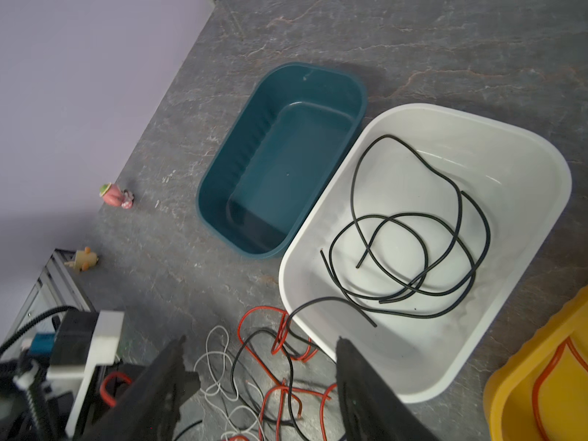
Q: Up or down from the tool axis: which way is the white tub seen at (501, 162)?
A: up
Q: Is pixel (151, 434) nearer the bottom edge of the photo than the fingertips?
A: yes
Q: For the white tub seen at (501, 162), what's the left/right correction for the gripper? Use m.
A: 0.234 m right
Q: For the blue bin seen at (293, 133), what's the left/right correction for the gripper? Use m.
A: 0.057 m right
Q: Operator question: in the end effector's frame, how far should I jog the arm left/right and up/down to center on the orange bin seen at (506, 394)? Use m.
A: 0.172 m right, then 0.095 m down
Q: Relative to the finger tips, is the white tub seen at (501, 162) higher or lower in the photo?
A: higher
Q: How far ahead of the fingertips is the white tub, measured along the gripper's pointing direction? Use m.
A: 0.166 m
